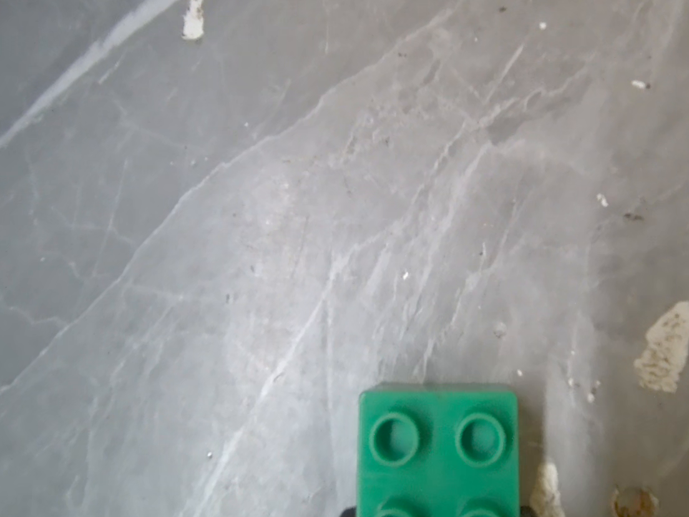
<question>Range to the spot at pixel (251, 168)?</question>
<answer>12.2 centimetres, roughly.</answer>
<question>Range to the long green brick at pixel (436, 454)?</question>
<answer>7.8 centimetres, roughly.</answer>
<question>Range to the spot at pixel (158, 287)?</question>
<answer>12.0 centimetres, roughly.</answer>
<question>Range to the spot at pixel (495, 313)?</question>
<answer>10.0 centimetres, roughly.</answer>
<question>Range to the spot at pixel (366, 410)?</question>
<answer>8.5 centimetres, roughly.</answer>
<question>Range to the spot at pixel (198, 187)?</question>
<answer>12.4 centimetres, roughly.</answer>
